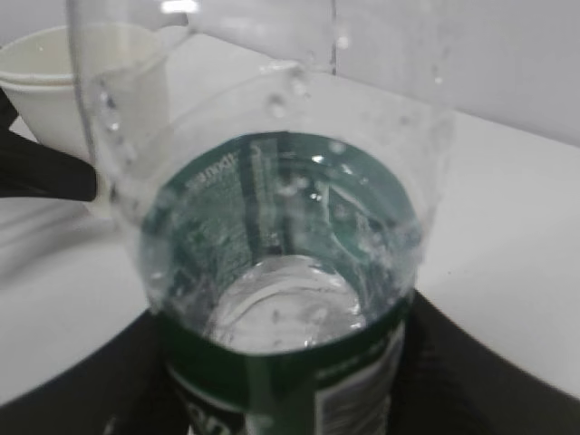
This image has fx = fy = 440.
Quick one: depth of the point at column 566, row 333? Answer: 201 mm
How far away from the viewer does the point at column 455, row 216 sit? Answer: 283 mm
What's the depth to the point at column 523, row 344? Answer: 198 mm
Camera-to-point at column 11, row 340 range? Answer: 229 mm
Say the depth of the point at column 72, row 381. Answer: 71 mm
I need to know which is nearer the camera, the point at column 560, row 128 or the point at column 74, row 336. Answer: The point at column 74, row 336
